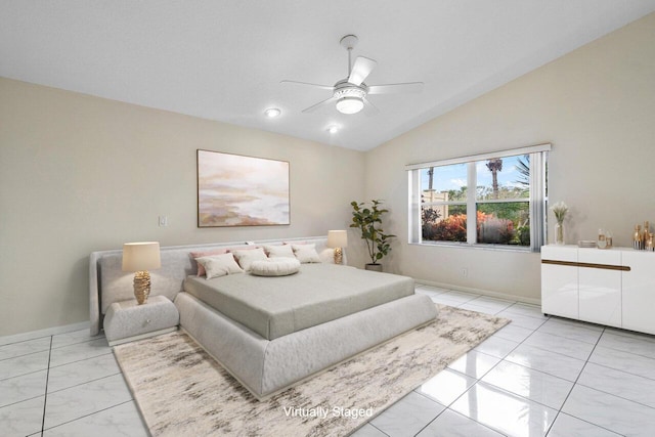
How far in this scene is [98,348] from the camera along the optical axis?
293 cm

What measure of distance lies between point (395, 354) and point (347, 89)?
2409 millimetres

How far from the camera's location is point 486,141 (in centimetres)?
463

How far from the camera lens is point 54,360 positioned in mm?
2678

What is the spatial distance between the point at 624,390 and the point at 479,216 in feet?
10.1

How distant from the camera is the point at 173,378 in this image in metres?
2.37

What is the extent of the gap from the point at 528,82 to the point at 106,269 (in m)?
5.75

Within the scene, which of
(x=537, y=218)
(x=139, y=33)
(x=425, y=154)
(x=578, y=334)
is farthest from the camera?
(x=425, y=154)

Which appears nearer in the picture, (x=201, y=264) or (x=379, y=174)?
(x=201, y=264)

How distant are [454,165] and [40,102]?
552 centimetres

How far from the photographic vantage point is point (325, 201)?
5.76 meters

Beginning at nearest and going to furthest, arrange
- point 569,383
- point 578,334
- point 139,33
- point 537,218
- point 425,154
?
point 569,383
point 139,33
point 578,334
point 537,218
point 425,154

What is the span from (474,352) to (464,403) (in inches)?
34.5

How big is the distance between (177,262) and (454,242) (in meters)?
4.33

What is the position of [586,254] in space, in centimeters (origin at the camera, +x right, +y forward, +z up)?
(291, 342, -40)

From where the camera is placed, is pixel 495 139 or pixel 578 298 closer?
pixel 578 298

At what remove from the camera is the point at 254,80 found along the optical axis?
351 centimetres

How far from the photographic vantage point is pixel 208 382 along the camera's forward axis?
2305mm

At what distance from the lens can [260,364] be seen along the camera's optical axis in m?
2.11

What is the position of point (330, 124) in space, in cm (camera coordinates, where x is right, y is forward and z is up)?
(4, 495, 153)

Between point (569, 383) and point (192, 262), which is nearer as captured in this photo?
point (569, 383)

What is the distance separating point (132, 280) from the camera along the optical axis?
3439 millimetres

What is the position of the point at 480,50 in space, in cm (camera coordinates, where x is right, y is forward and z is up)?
(174, 347, 191)
